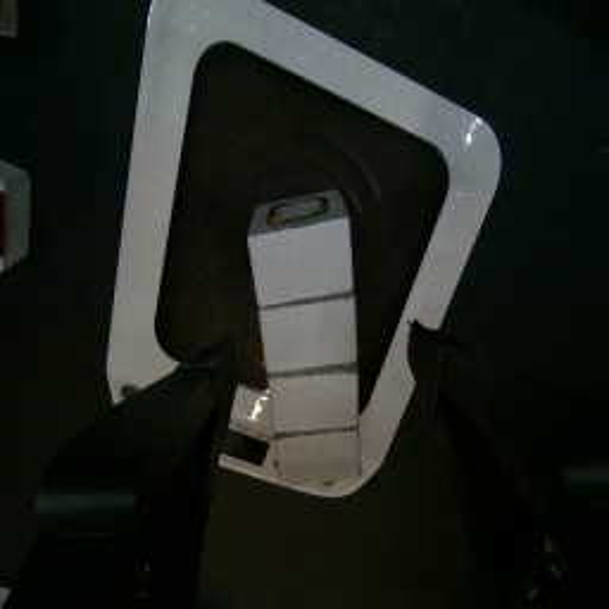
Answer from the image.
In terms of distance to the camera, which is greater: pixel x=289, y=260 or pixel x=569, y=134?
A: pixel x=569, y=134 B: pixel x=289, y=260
A

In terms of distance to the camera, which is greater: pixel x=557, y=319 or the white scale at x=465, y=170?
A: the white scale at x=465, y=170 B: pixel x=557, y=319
B

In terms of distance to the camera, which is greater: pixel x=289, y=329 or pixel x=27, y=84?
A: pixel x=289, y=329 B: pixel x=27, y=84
B

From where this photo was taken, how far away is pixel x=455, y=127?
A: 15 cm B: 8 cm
A

